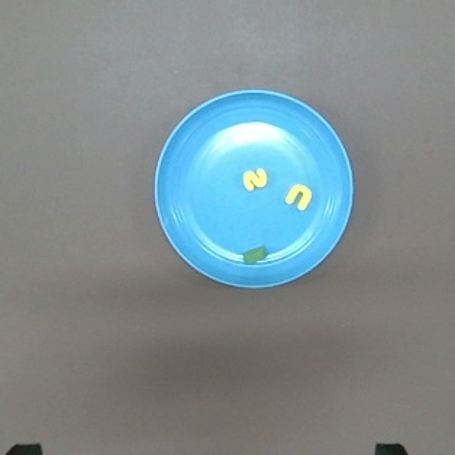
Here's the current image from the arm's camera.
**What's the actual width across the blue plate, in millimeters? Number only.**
199

